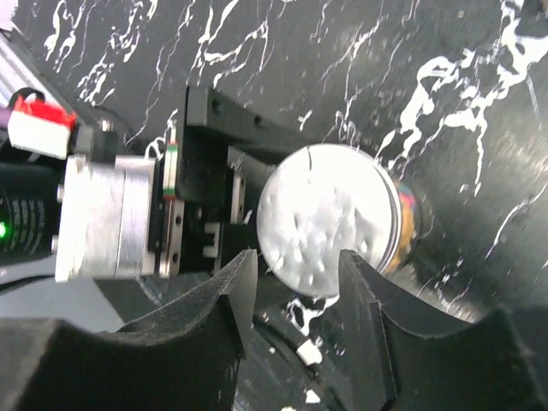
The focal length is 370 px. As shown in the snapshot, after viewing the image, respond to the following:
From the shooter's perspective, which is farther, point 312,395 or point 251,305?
point 312,395

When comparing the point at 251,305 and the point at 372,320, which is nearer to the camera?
the point at 372,320

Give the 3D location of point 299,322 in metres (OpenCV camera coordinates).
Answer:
(0.020, 0.091, 0.287)

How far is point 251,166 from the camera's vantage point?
31.4cm

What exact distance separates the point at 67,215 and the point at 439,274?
0.677 ft

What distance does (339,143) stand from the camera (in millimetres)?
270

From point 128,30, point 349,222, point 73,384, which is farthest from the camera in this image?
point 128,30

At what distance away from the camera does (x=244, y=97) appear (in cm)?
32.0

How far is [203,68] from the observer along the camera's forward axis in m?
0.347

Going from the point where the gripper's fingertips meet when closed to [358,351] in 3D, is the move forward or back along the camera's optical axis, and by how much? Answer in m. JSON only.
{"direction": "back", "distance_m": 0.056}

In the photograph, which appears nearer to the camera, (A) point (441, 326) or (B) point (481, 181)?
(A) point (441, 326)

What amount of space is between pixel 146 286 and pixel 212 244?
6.92 inches

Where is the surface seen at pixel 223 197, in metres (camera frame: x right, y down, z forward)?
(-0.031, -0.005, 0.234)

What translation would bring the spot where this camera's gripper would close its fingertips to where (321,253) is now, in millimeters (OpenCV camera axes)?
(16, 5, 49)

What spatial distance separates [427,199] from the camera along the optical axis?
0.771 feet

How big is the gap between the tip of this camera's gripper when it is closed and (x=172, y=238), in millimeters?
81

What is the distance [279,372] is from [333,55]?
0.252 m

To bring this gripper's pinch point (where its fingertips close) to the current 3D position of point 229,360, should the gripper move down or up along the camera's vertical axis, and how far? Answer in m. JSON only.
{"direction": "down", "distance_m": 0.017}

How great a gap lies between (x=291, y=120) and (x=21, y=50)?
465mm

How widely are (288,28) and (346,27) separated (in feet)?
0.168

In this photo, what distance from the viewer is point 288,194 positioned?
21.3 cm

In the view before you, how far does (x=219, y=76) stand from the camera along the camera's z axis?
0.337 meters

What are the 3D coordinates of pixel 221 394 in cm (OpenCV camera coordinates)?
(-1.2, 4.2, 8.2)

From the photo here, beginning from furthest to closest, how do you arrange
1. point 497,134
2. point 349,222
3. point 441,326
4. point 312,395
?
point 312,395 > point 497,134 > point 349,222 > point 441,326

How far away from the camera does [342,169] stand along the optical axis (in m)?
0.194

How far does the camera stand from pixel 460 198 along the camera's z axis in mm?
224
